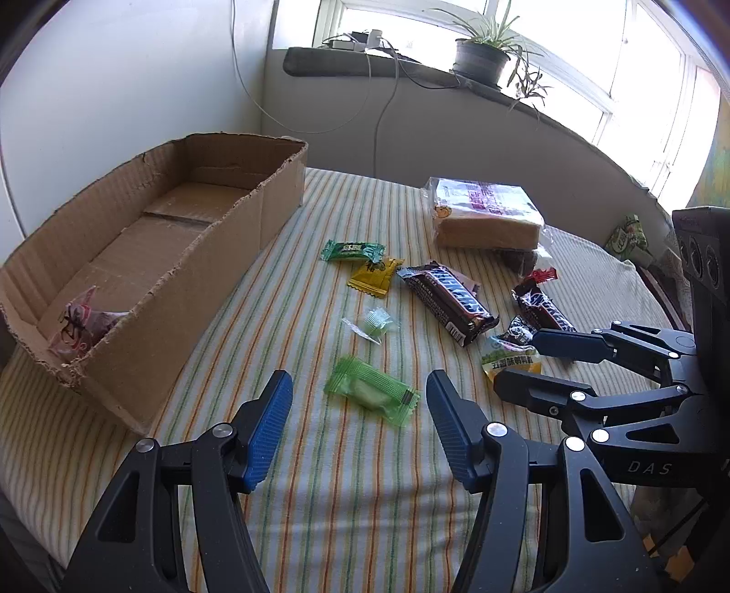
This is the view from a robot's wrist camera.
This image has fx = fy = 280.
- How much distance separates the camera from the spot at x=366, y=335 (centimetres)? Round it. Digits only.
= 15
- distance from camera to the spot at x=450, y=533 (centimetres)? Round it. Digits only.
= 9
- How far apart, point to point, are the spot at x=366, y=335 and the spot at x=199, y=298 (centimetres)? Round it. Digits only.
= 9
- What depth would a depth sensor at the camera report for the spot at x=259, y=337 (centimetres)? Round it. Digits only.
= 15
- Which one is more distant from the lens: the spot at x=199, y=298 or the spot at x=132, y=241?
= spot at x=132, y=241
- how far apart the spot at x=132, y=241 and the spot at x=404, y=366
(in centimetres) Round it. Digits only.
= 25
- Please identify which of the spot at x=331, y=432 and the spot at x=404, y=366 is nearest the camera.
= spot at x=331, y=432
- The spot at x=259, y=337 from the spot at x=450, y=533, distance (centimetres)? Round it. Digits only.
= 15
